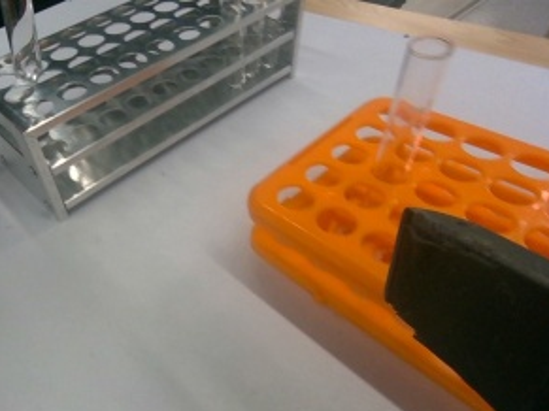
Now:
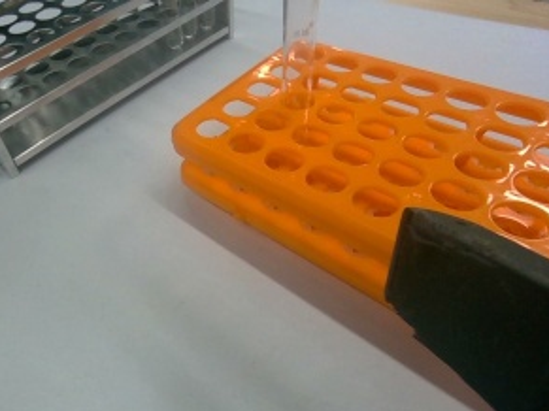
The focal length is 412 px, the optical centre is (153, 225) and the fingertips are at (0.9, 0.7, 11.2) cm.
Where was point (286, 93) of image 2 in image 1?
[376, 162]
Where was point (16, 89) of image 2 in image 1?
[71, 128]
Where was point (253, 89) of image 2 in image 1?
[338, 153]
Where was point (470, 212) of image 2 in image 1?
out of view
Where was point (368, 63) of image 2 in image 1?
[466, 131]
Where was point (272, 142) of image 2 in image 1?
[366, 223]
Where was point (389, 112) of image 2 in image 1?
[497, 193]
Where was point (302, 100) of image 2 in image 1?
[396, 173]
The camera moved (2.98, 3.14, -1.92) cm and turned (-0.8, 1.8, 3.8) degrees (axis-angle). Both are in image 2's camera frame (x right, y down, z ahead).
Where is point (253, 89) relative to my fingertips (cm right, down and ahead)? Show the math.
In image 1: (338, 153)
Lens distortion: small
With the camera's turn undone = (338, 153) rotated by (0.8, -1.8, -3.8) degrees = (318, 136)
Disparity in x = 318 − 253 = 65 px
Pixels from centre = 318 − 153 = 165 px
Depth = (focal length × move right − pixels from centre × move ahead) ÷ disparity = (412 × 2.98 − 165 × (-1.92)) ÷ 65 = (1227.76 − (-316.8)) ÷ 65 = 1544.56 ÷ 65 = 23.8 cm
Right of the camera = (x − centre x) × depth ÷ focal length = (253 − 153) × 23.8 ÷ 412 = 5.8 cm
Down from the camera = (y − centre y) × depth ÷ focal length = (89 − 225) × 23.8 ÷ 412 = -7.9 cm
From the fingertips = (right, down, depth) − fingertips = (5.8, -7.9, 23.8) − (0.9, 0.7, 11.2) = (4.9, -8.6, 12.6) cm
Between the fingers? no
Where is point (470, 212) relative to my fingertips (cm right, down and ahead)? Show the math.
In image 1: out of view, so can't triangulate
Depth ≈ 15.9 cm
Right of the camera ≈ 12.4 cm
Down from the camera ≈ -0.5 cm
From the fingertips = (right, down, depth) − fingertips = (12.4, -0.5, 15.9) − (0.9, 0.7, 11.2) = (11.5, -1.2, 4.7) cm
Between the fingers? no
